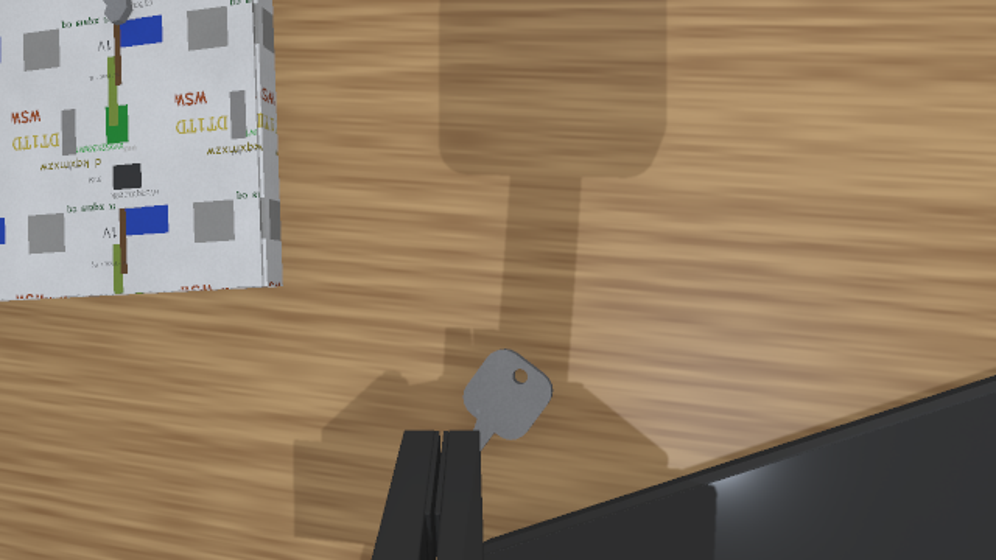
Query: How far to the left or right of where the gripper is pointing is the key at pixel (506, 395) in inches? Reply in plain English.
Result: Relative to the jaws, the side-to-side position of the key at pixel (506, 395) is 0.5in right.
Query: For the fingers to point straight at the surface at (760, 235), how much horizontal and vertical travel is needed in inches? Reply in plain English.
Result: The planar move that aligns the end effector with the surface at (760, 235) is 3.0in right and 0.7in up.
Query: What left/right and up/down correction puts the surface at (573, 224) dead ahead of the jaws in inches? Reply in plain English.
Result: The horizontal and vertical correction to target the surface at (573, 224) is 1.2in right and 0.6in up.
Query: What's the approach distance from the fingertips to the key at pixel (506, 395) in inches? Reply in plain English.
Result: The remaining forward travel before the fingers are even with the key at pixel (506, 395) is 2.1in.
